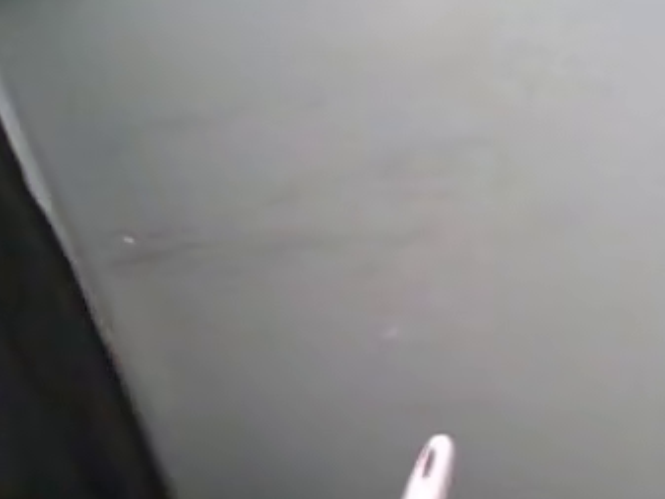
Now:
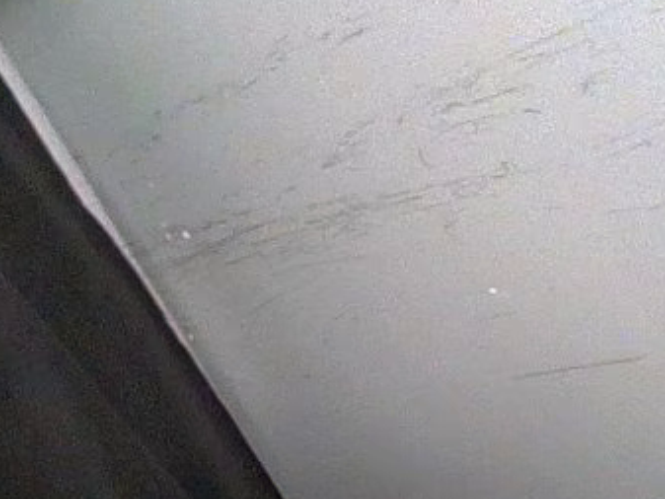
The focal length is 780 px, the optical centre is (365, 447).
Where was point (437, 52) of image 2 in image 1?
[382, 127]
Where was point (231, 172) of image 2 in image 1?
[185, 192]
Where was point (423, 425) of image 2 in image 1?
[318, 442]
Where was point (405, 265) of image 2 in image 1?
[326, 297]
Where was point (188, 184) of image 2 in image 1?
[141, 196]
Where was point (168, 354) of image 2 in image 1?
[91, 346]
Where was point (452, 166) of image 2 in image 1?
[380, 221]
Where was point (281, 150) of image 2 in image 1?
[234, 182]
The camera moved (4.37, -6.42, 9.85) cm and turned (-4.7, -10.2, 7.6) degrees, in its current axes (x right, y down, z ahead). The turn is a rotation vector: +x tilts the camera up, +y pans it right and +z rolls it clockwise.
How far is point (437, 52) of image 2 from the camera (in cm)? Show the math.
Match in image 1: (382, 127)
Lens distortion: small
With the camera's turn undone = (382, 127) rotated by (4.7, 10.2, -7.6) degrees = (476, 35)
Shift in x = 476 − 437 = 39 px
Pixels from centre = 476 − 365 = 111 px
Depth = (focal length × move right − pixels from centre × move ahead) / shift = (780 × 4.37 − 111 × 9.85) / 39 = (3408.6 − 1093.35) / 39 = 2315.25 / 39 = 59.4 cm
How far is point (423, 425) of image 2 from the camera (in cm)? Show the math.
Match in image 1: (318, 442)
Lens distortion: small
With the camera's turn undone = (318, 442) rotated by (4.7, 10.2, -7.6) degrees = (453, 375)
Shift in y = 375 − 425 = -50 px
Pixels from centre = 375 − 447 = -72 px
Depth = (focal length × move down − pixels from centre × move ahead) / shift = (780 × (-6.42) − (-72) × 9.85) / (-50) = (-5007.6 − (-709.2)) / (-50) = -4298.4 / (-50) = 86.0 cm
